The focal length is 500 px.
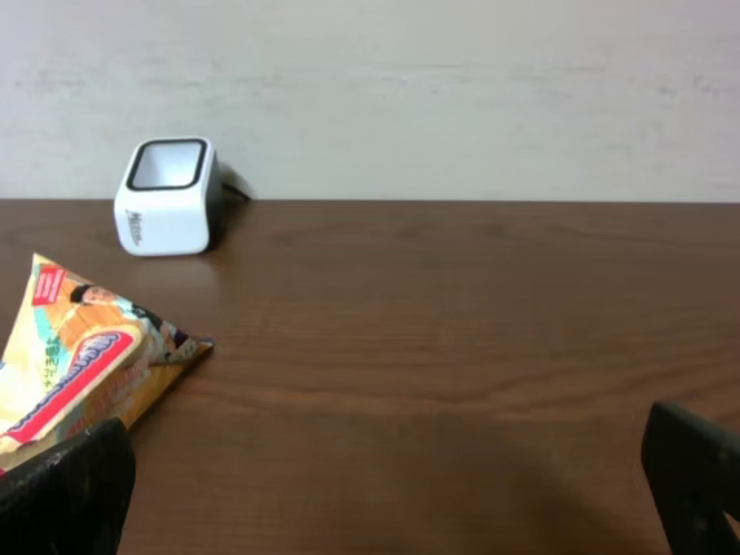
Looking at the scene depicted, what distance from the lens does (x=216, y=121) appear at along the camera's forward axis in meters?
0.568

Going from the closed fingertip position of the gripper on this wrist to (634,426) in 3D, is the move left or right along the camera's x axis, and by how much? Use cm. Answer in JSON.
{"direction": "right", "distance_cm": 16.0}

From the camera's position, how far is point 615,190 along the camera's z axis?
22.80 inches

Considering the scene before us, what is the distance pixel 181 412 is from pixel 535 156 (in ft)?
1.484

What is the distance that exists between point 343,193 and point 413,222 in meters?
0.106

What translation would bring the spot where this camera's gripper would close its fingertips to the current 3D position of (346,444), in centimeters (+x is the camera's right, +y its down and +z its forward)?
(-1.5, 6.5, 20.3)

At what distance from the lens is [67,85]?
559 mm

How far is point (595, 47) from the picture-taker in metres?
0.501

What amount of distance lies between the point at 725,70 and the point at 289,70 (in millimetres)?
454

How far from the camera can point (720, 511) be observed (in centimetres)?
7.6

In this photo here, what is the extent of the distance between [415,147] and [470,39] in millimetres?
125

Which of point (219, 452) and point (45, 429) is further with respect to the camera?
point (219, 452)

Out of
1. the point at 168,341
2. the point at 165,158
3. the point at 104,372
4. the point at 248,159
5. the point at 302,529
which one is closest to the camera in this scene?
the point at 302,529

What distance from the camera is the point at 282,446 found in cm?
29.8

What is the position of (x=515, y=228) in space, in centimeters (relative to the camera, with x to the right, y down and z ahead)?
(15.6, -5.2, 53.2)

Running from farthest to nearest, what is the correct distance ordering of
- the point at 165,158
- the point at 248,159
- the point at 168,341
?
the point at 248,159
the point at 165,158
the point at 168,341

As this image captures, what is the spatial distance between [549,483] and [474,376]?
3.48 inches

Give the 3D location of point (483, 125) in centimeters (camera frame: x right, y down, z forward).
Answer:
(12.6, -16.8, 55.1)

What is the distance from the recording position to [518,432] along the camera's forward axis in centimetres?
30.0

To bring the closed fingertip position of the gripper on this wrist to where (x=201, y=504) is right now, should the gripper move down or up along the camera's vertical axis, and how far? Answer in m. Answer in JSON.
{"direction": "down", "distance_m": 0.087}

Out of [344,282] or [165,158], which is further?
[165,158]

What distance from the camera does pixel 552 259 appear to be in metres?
0.472

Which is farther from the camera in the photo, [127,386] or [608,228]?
[608,228]

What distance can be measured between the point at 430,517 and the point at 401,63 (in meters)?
0.437

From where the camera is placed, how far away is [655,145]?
54.8 cm

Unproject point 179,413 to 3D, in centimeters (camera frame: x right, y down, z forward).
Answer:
(-12.2, 8.8, 32.3)

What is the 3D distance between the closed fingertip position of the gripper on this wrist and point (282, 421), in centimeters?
23.4
